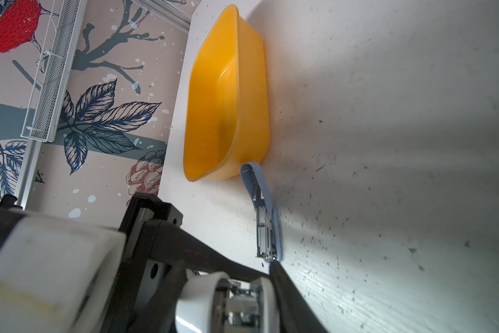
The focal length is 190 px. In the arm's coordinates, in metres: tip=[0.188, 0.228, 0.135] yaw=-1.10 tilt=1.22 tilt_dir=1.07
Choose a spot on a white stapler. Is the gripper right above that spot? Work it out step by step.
White stapler: pixel (218, 302)
Going straight down, the gripper lands at: (225, 269)
Error right in the picture: about 0.004 m
Error up in the picture: about -0.011 m
Picture right, in the arm's axes = (cos(yaw), sin(yaw)) = (cos(-1.10), sin(-1.10)) = (0.454, -0.891)
Picture up, in the arm's axes = (-sin(yaw), cos(yaw)) = (0.891, 0.454)
Move = error right * picture right + error up * picture up = 0.004 * (0.454, -0.891) + (-0.011) * (0.891, 0.454) = (-0.008, -0.009) m
New position = tip + move = (0.188, 0.228) + (-0.008, -0.009) = (0.180, 0.219) m
Distance to move = sqrt((-0.008)^2 + (-0.009)^2) = 0.012 m
Lined up (within 0.02 m)? 0.012 < 0.02, so yes
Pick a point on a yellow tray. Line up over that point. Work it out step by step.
Yellow tray: pixel (215, 111)
Going straight down, the gripper lands at: (225, 269)
Error right in the picture: about -0.191 m
Error up in the picture: about 0.252 m
Picture right, in the arm's axes = (cos(yaw), sin(yaw)) = (cos(-1.10), sin(-1.10)) = (0.454, -0.891)
Picture up, in the arm's axes = (-sin(yaw), cos(yaw)) = (0.891, 0.454)
Move = error right * picture right + error up * picture up = -0.191 * (0.454, -0.891) + 0.252 * (0.891, 0.454) = (0.138, 0.285) m
New position = tip + move = (0.188, 0.228) + (0.138, 0.285) = (0.326, 0.513) m
Distance to move = sqrt(0.138^2 + 0.285^2) = 0.317 m
Lined up to begin with (within 0.02 m)? 0.317 >= 0.02, so no
